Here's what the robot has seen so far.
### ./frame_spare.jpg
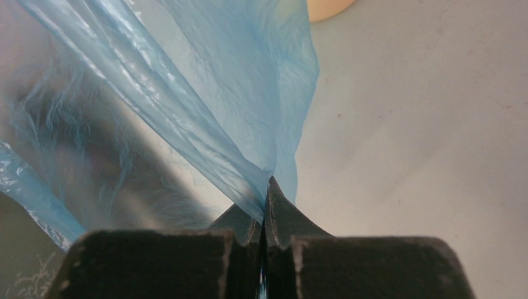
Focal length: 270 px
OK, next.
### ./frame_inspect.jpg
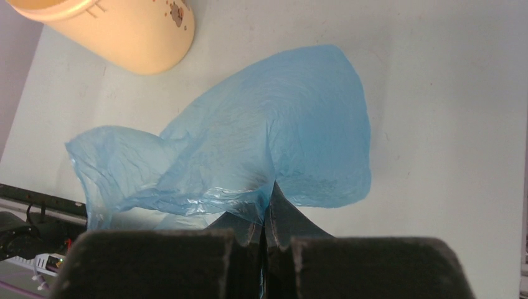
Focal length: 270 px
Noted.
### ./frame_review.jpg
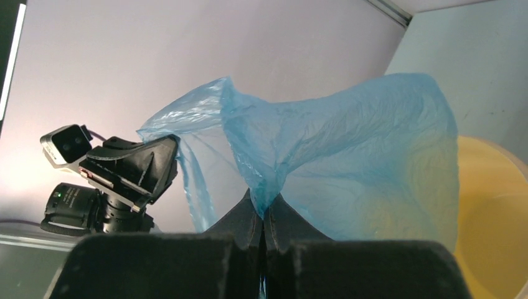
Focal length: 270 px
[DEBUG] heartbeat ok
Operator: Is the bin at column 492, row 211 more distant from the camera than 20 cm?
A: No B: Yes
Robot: B: Yes
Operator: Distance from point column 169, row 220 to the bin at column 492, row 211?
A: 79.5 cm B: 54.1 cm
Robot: A: 79.5 cm
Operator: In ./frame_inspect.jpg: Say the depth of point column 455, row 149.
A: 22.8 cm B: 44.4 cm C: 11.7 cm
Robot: B: 44.4 cm
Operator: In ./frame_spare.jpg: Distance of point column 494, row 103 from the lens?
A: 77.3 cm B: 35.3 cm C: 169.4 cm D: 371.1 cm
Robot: B: 35.3 cm
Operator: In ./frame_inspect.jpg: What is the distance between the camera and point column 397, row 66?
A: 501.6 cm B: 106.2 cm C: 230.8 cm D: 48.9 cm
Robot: D: 48.9 cm
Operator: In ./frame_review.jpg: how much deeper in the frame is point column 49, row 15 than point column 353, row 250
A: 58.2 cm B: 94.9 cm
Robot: A: 58.2 cm
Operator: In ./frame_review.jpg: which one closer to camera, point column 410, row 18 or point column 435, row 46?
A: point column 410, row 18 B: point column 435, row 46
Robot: B: point column 435, row 46
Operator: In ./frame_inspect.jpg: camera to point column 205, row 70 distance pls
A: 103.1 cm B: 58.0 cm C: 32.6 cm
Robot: B: 58.0 cm
